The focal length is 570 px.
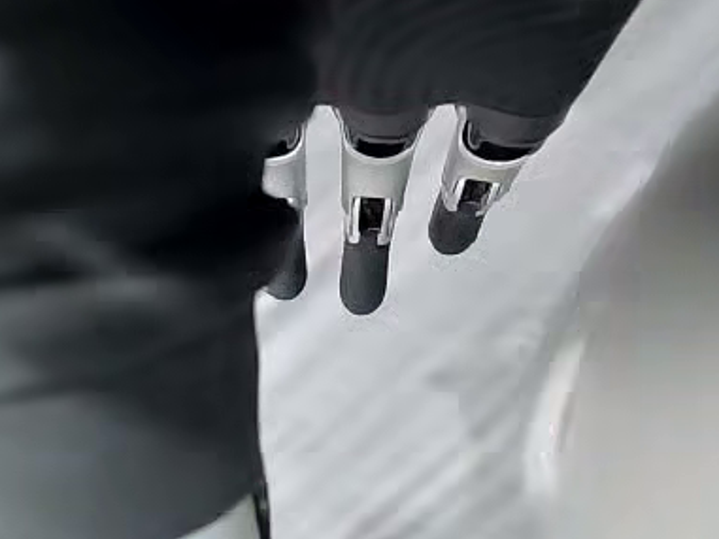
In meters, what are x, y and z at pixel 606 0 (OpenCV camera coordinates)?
(0.031, -0.034, 0.078)

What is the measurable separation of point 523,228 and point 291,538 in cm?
40.0

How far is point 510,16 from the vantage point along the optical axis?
78 millimetres

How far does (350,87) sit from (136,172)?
0.159 ft

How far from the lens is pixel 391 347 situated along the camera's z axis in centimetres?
59.8

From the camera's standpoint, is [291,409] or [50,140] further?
[291,409]

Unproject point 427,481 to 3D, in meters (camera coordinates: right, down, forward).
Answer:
(0.067, 0.209, 0.549)

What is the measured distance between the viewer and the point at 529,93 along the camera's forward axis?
0.10m

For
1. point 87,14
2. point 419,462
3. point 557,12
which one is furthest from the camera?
point 419,462

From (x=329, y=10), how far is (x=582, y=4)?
0.03 metres

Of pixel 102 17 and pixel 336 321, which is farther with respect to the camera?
pixel 336 321

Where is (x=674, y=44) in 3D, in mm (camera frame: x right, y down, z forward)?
(301, -214, 590)

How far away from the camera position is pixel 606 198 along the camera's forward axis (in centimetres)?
56.9

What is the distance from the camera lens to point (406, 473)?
1.826 feet

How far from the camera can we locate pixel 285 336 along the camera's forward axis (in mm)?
643

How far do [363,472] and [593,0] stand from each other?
550mm

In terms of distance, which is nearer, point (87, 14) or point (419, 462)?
point (87, 14)

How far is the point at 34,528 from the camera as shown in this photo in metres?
0.05

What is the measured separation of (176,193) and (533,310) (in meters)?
0.55

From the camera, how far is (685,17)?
0.59m

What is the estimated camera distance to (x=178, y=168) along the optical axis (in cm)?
4.9

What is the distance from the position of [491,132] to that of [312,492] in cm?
53.4

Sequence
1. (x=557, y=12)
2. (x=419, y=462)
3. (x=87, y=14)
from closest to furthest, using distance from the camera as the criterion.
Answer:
(x=87, y=14)
(x=557, y=12)
(x=419, y=462)
